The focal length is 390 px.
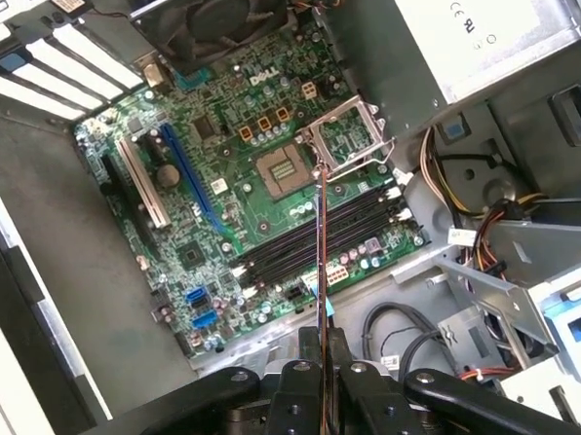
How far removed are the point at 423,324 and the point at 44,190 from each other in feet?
1.09

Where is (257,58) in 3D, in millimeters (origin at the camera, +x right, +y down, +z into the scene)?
(-29, -143, 347)

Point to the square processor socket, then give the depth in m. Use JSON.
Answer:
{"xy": [280, 167], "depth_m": 0.347}

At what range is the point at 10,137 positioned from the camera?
0.917 feet

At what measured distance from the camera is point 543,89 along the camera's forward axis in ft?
0.89

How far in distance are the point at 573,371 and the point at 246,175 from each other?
26.9 cm

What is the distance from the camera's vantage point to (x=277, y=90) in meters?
0.35

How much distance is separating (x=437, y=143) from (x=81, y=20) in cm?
29.2

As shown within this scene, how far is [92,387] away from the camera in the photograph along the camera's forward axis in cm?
20.6

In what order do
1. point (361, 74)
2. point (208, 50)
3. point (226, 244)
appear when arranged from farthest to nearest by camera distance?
point (226, 244)
point (361, 74)
point (208, 50)

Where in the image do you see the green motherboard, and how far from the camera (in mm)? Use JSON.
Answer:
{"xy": [227, 192], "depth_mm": 351}

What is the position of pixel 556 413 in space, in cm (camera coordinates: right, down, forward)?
(14.1, 10.4, 19.9)

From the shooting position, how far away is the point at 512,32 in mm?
199

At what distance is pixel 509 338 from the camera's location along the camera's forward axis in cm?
25.6

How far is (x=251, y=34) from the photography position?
0.29 metres

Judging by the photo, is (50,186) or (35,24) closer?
(35,24)

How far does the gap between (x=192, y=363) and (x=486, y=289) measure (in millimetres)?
261

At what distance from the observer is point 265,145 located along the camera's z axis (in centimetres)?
34.7

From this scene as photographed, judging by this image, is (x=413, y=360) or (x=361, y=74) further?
(x=413, y=360)
